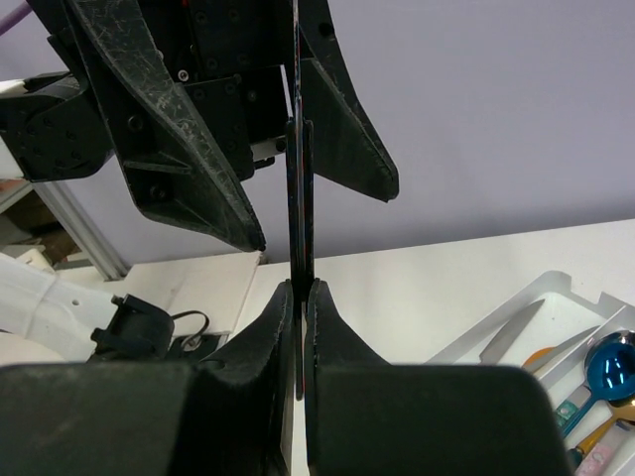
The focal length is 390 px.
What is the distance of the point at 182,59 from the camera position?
17.3 centimetres

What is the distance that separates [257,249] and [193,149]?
40 mm

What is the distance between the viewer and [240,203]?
0.417ft

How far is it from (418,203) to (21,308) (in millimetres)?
495

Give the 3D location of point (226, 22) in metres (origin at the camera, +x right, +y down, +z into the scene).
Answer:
(-0.041, -0.097, 0.173)

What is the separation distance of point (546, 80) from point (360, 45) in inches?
8.83

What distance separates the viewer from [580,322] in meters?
0.418

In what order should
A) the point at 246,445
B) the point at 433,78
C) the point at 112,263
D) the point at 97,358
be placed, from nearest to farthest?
the point at 246,445 < the point at 97,358 < the point at 433,78 < the point at 112,263

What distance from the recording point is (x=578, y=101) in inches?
18.44

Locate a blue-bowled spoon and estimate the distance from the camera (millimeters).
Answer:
(607, 364), 346 millimeters

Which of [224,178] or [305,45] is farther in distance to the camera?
[305,45]

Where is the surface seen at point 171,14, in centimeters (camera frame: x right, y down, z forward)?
(-6.2, -9.5, 16.3)

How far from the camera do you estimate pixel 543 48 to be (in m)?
0.440

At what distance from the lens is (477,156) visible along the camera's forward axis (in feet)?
1.737

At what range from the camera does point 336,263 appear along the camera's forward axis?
2.007 ft

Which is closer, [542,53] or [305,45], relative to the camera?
[305,45]

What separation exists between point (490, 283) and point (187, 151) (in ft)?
1.497

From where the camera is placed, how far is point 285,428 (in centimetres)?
7.5
